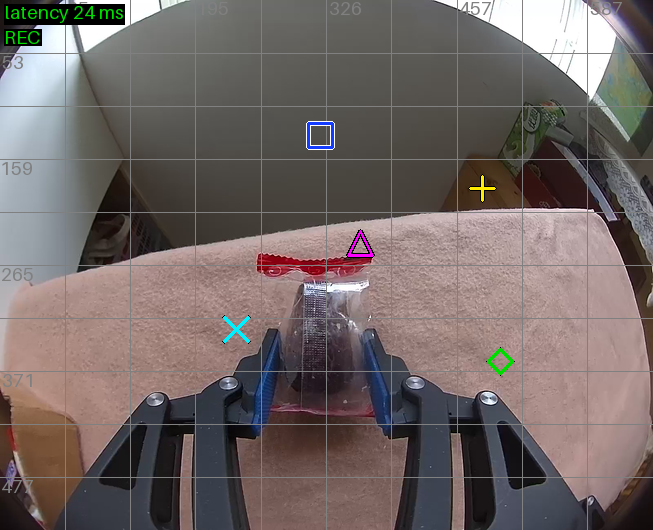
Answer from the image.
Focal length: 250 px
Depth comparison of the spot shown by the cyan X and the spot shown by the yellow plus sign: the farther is the spot shown by the yellow plus sign.
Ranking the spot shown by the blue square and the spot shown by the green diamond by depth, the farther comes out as the spot shown by the blue square.
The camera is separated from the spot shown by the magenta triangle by 0.151 m.
